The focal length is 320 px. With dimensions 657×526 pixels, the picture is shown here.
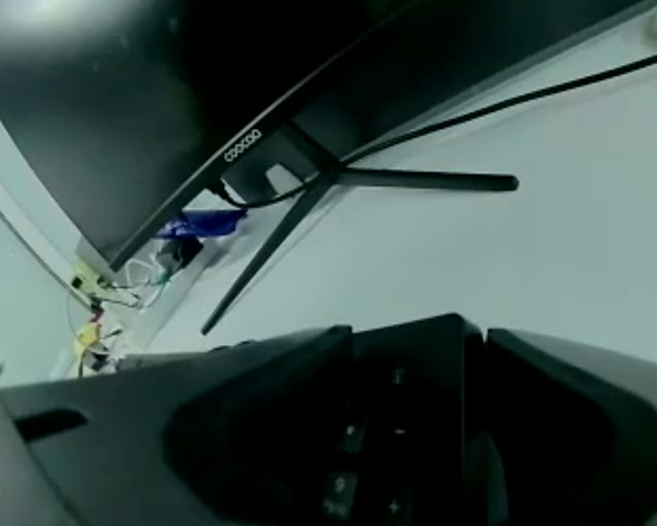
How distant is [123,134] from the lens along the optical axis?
0.912ft

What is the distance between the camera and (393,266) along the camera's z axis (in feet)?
0.699

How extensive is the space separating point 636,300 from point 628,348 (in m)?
0.020

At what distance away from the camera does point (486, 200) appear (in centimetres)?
18.0

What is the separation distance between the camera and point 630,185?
0.110 m

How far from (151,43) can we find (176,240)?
339 millimetres

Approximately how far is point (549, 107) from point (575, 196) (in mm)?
93

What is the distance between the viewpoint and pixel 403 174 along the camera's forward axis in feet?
0.784

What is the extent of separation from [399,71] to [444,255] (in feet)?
0.650

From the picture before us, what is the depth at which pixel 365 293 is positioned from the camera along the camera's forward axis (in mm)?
218

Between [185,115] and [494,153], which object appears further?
[185,115]

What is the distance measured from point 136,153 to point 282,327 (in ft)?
0.690

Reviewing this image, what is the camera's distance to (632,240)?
0.333ft

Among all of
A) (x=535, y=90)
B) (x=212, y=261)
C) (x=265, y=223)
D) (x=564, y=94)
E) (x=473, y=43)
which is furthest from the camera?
(x=212, y=261)

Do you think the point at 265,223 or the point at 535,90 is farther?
the point at 265,223

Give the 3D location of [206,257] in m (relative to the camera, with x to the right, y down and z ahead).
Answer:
(-0.200, -0.004, 0.542)

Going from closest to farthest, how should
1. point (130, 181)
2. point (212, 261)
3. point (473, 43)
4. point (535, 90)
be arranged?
point (535, 90) < point (473, 43) < point (130, 181) < point (212, 261)

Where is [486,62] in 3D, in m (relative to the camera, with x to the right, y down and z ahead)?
(0.142, -0.182, 0.231)

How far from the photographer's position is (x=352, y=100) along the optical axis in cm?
30.8

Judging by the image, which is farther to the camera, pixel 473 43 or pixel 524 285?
pixel 473 43

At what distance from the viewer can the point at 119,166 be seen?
0.306m

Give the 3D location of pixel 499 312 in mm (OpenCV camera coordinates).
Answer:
(78, 27, 140)

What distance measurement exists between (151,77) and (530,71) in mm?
335
